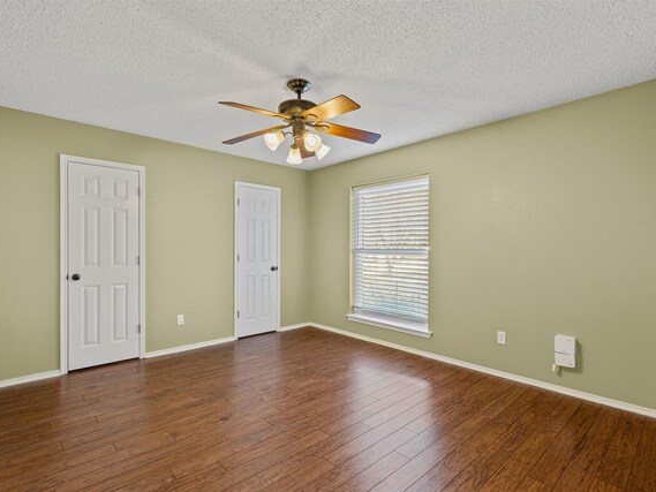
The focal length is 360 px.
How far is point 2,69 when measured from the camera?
2.51m

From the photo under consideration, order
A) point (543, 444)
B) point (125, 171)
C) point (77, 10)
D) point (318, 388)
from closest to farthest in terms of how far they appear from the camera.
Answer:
point (77, 10) → point (543, 444) → point (318, 388) → point (125, 171)

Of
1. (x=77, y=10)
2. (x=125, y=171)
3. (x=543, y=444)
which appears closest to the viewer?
(x=77, y=10)

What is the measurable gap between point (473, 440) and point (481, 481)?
409mm

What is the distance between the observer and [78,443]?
2300mm

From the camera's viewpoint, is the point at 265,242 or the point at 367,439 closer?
the point at 367,439

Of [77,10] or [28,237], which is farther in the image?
[28,237]

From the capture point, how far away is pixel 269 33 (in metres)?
2.08

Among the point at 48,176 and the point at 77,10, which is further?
the point at 48,176

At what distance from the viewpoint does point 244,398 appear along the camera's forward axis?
3010mm

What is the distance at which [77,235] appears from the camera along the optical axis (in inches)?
141

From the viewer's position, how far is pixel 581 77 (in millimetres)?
2651

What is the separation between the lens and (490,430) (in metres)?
2.49

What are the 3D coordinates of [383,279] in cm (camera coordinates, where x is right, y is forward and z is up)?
(72, 477, -44)

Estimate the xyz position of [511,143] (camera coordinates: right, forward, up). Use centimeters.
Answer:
(174, 346, 98)

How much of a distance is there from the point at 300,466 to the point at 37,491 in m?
1.35

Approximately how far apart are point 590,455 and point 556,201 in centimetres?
196

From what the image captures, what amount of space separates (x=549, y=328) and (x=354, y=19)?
116 inches

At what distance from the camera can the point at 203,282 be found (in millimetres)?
4556

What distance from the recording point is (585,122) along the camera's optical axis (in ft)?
9.86

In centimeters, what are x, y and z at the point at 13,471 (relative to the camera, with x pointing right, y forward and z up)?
(-176, 200, -126)

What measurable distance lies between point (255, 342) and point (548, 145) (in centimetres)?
390

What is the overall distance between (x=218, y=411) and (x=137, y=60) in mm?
2562
